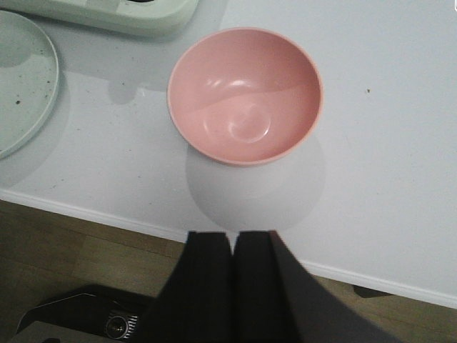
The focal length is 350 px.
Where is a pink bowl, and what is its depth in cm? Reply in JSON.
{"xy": [245, 87], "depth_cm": 36.1}
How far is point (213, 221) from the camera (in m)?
0.33
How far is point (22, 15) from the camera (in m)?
0.40
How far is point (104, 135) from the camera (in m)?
0.36
